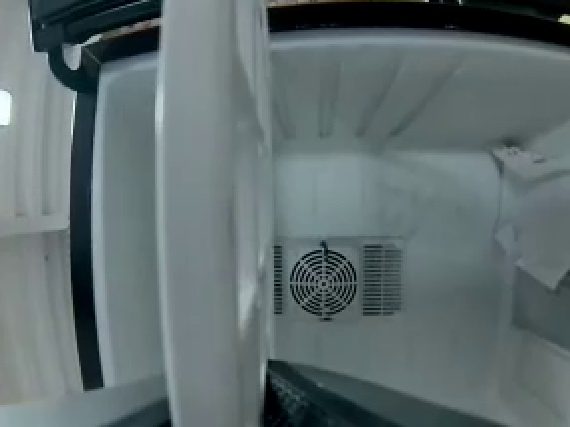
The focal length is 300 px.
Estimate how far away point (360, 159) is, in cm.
24.3
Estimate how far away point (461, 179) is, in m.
0.230
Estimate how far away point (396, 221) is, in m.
0.239
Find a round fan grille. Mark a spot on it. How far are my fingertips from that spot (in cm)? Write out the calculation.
Where the fingertips would meet: at (239, 348), depth ≈ 10.7 cm
Round fan grille: at (324, 279), depth ≈ 24.7 cm
Forward = object depth - fingertip depth = 24.7 - 10.7 = 14.0 cm
Right of the fingertips ≈ 6.4 cm
Down from the fingertips ≈ 0.7 cm
Distance = sqrt(forward^2 + right^2 + down^2) = sqrt(14.0^2 + 6.4^2 + 0.7^2) = 15.4 cm
